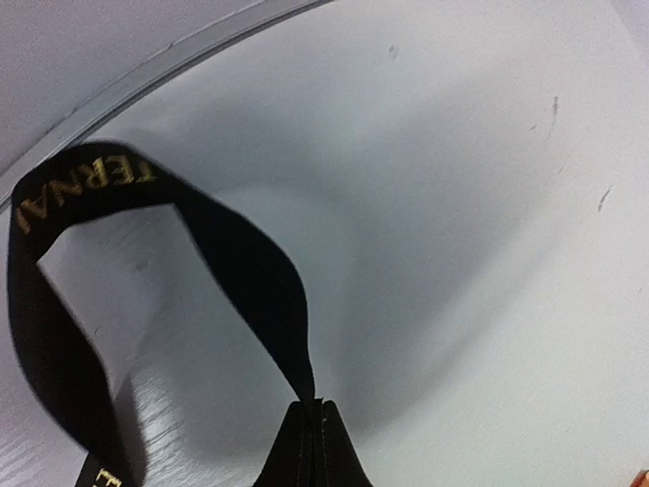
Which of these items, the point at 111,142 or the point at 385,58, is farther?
the point at 385,58

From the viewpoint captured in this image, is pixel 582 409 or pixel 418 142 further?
pixel 582 409

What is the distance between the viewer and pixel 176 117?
103 millimetres

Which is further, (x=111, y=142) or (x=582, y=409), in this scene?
(x=582, y=409)

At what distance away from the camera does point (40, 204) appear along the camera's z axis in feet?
0.273

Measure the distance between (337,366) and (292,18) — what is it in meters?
0.128

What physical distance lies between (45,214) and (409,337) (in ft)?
0.429

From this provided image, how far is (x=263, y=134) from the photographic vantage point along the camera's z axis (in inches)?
4.31

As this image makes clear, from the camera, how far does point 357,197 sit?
4.58 inches

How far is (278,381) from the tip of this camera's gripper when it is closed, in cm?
1.9

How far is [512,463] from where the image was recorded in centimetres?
13.3

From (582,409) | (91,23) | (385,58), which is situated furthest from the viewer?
(582,409)

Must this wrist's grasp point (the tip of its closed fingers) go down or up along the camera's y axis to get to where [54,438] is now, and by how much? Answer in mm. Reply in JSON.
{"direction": "down", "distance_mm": 23}

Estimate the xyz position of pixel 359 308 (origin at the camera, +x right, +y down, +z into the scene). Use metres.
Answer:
(0.015, 0.024, 0.115)

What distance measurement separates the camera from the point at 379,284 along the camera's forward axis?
0.117 meters

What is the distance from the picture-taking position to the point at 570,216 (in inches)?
5.64

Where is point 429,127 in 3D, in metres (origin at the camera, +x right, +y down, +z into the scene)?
(0.044, -0.042, 0.124)

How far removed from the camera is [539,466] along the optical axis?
0.138 m

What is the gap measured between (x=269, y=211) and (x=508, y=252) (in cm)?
10.0

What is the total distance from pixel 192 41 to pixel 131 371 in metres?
0.117

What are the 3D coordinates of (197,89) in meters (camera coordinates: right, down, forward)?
(-0.040, -0.049, 0.104)

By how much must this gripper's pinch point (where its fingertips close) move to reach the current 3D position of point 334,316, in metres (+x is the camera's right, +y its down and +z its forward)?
(0.006, -0.026, 0.019)

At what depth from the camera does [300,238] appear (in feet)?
0.365

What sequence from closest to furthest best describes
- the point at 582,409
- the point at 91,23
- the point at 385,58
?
the point at 91,23 → the point at 385,58 → the point at 582,409

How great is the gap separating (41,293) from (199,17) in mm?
111

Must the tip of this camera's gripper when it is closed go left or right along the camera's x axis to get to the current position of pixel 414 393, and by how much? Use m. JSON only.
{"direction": "right", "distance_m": 0.037}

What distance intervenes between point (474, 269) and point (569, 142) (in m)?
0.099
